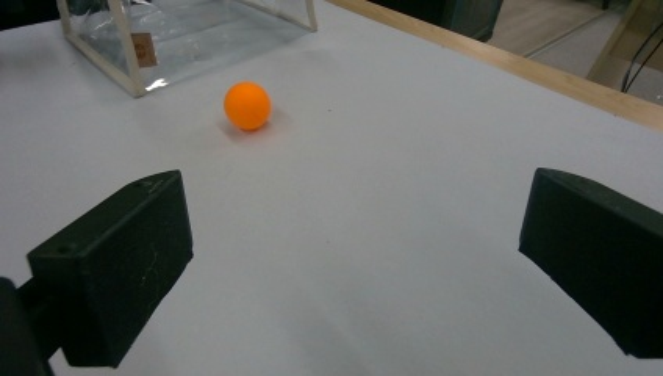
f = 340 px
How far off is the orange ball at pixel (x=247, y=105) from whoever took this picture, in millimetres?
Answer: 282
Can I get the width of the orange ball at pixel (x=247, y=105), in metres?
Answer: 0.038
